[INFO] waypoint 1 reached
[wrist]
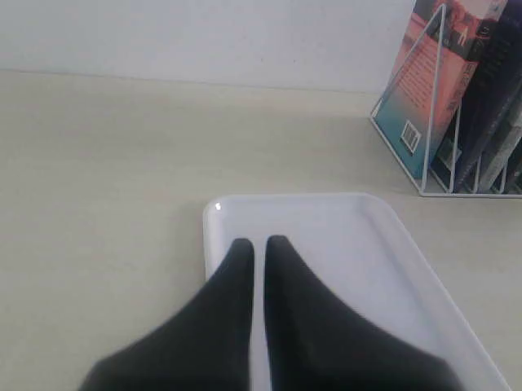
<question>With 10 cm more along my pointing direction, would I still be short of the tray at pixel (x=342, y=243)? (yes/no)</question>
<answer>Yes.</answer>
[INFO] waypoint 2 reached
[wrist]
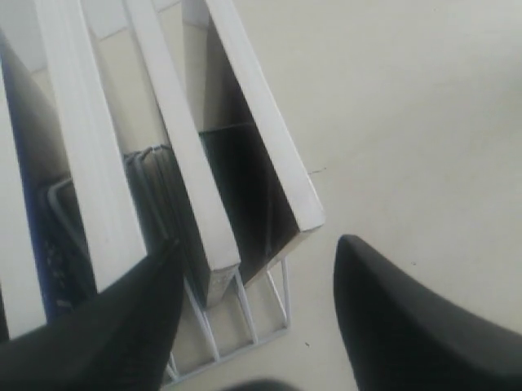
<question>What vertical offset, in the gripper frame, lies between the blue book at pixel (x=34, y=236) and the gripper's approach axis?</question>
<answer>About 0.5 cm up.</answer>
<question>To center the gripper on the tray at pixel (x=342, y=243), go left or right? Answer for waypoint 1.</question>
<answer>Right!</answer>
